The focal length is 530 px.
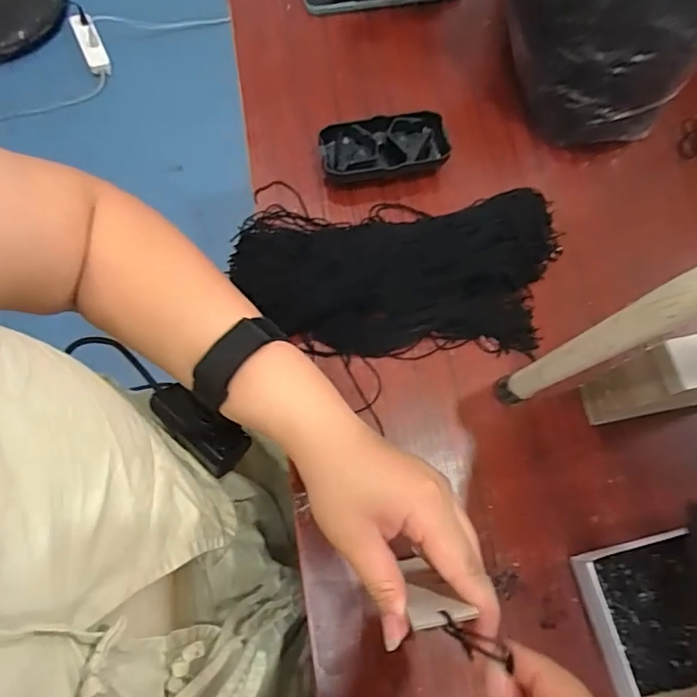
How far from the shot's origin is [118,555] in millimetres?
212

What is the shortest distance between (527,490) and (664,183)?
1.054 feet

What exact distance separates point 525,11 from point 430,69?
0.11 m

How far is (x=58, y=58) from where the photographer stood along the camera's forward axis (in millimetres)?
1437

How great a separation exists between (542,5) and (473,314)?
24.2 centimetres

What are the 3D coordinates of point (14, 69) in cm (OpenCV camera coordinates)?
(-91.6, -76.1, 145.9)

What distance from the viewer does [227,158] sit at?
58.33 inches

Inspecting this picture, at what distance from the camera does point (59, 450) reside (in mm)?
208

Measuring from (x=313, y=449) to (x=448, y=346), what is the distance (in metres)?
0.19

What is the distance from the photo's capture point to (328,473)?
27.7 cm

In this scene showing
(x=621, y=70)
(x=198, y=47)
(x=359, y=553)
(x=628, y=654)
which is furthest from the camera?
(x=198, y=47)

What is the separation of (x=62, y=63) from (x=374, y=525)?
164.7 centimetres

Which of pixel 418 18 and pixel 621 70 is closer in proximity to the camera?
pixel 621 70

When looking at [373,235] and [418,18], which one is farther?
[418,18]

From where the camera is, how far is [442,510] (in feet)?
0.86

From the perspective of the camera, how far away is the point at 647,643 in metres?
0.36

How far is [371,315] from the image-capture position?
426 millimetres

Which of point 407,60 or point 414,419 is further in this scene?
point 407,60

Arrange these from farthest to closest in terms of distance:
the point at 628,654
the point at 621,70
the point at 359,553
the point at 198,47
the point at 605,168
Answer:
1. the point at 198,47
2. the point at 605,168
3. the point at 621,70
4. the point at 628,654
5. the point at 359,553

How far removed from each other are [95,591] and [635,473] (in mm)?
380

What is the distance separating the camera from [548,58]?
45.2cm

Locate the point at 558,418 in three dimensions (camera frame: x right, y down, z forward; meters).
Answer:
(0.166, 0.057, 0.420)

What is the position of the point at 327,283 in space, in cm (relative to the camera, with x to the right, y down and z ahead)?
(-1.7, -5.0, 41.6)
